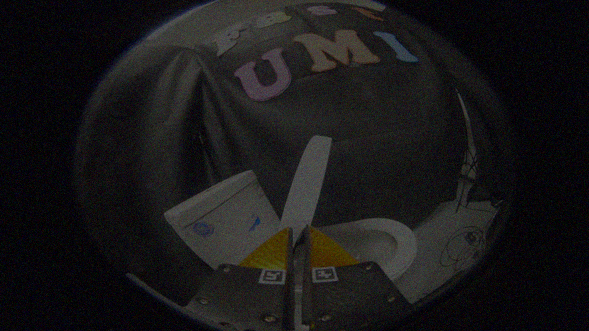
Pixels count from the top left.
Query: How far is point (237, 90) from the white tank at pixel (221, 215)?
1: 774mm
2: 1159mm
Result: 1
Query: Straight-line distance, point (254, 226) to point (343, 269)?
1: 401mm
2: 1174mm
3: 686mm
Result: 1
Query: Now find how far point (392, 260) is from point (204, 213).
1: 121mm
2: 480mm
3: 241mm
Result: 2
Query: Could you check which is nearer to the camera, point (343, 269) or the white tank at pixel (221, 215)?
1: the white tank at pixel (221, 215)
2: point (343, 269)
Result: 2
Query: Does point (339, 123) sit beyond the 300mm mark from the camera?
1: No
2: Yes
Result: 2
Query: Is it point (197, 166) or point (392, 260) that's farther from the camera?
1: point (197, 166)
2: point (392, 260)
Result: 1
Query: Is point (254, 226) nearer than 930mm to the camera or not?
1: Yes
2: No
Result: 1
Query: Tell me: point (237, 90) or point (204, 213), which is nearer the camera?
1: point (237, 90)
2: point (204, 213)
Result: 2
